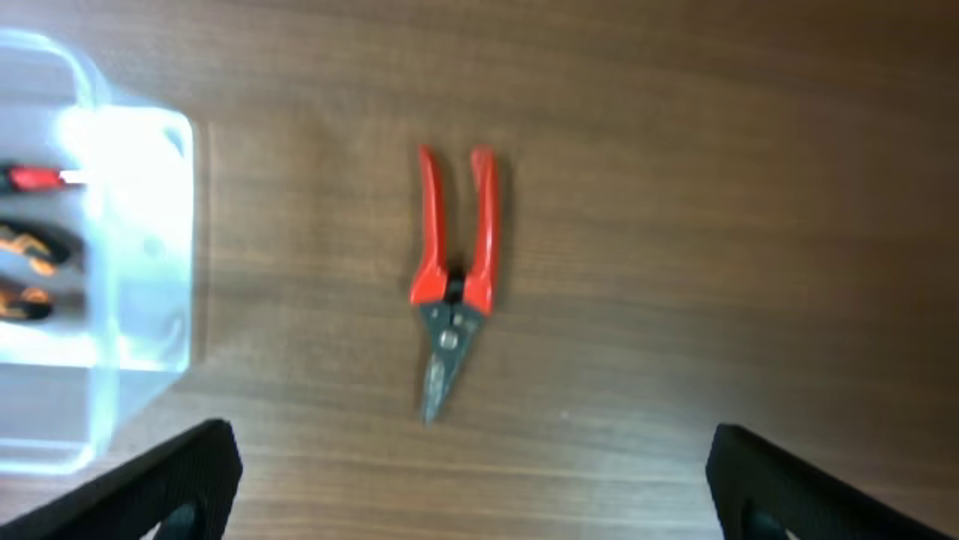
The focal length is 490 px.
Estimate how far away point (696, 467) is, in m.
0.330
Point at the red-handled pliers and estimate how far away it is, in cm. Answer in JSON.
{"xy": [451, 294], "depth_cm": 29.5}
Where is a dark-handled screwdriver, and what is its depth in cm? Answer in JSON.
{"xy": [27, 240], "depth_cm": 27.2}
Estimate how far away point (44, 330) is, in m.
0.295
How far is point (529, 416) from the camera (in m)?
0.319
